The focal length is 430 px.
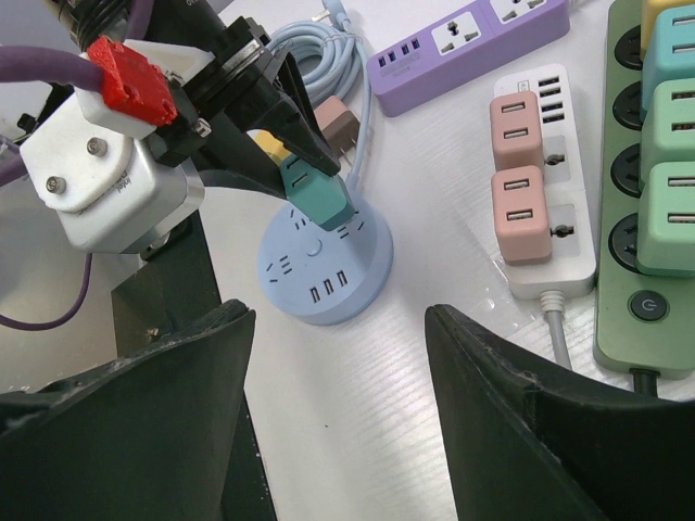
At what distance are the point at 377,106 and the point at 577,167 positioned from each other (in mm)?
192

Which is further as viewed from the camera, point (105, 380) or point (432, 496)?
point (432, 496)

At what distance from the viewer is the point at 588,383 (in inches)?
3.03

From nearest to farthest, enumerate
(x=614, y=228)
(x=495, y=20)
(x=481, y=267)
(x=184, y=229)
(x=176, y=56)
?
(x=176, y=56) → (x=614, y=228) → (x=481, y=267) → (x=495, y=20) → (x=184, y=229)

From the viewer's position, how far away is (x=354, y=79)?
0.399 metres

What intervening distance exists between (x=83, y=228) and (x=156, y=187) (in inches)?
1.14

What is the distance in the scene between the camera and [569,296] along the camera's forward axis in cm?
25.3

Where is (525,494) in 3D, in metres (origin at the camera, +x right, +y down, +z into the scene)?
(0.031, 0.040, 0.071)

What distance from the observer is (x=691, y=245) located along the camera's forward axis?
17.8 cm

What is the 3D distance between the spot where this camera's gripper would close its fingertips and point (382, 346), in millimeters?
161

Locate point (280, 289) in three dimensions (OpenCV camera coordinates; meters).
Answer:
(-0.049, 0.025, 0.325)

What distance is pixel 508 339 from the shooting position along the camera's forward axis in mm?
265

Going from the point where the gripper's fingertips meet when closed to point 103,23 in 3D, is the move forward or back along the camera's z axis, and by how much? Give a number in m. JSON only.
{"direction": "forward", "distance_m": 0.023}

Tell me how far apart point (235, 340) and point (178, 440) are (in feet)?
0.147

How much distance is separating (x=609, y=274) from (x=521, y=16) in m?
0.208

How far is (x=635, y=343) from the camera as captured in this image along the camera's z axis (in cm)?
21.0

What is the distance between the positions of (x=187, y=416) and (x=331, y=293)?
0.709 feet

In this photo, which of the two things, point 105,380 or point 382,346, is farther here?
point 382,346

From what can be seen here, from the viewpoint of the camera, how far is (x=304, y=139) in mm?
231

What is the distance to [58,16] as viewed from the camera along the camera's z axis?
0.178 meters

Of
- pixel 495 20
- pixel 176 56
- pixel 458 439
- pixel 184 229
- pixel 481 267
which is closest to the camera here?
pixel 458 439

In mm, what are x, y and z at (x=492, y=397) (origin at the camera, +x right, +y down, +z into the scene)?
(29, 28, 84)

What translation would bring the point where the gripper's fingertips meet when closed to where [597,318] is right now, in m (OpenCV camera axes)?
(0.136, 0.014, 0.073)

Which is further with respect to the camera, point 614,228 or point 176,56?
point 614,228

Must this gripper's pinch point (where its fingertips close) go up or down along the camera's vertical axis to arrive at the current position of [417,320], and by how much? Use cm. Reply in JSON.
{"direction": "down", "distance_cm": 2.6}

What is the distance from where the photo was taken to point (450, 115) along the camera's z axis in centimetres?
34.9

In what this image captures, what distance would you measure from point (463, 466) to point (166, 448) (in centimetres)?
6.9
